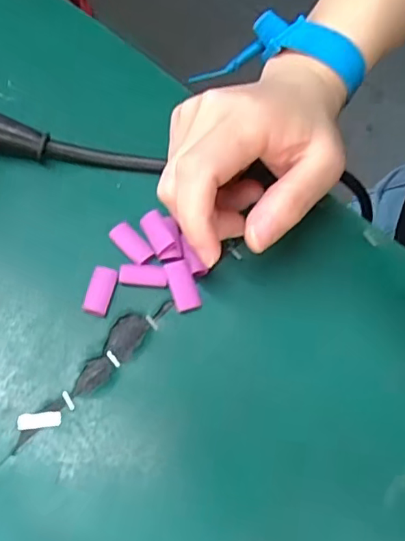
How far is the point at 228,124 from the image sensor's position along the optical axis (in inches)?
9.88

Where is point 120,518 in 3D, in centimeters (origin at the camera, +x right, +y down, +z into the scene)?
(-3.7, 11.1, 24.0)

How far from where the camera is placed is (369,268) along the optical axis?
0.30 meters

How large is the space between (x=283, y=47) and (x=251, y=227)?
124mm

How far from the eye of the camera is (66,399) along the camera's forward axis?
0.832 feet

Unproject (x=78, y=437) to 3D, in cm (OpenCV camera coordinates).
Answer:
(-5.7, 7.7, 24.8)

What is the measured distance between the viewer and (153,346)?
10.60 inches

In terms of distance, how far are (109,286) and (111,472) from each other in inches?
3.56

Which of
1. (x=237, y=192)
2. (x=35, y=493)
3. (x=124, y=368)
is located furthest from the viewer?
(x=237, y=192)

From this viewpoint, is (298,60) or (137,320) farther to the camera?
(298,60)

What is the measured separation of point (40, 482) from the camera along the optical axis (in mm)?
239

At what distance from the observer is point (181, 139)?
0.891 feet

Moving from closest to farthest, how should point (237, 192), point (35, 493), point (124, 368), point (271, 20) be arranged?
point (35, 493)
point (124, 368)
point (237, 192)
point (271, 20)

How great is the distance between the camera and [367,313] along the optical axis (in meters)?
0.29

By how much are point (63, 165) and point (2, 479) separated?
0.563 feet

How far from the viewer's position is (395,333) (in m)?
0.29

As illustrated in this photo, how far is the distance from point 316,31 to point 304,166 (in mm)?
94

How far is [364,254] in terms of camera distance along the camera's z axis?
306mm

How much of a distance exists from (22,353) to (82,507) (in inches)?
3.05

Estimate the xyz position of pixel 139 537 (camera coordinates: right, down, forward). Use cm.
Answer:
(-2.8, 11.8, 23.8)

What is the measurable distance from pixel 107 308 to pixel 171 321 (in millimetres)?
33

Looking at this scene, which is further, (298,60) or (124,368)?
(298,60)

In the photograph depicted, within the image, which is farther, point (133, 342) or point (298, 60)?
point (298, 60)
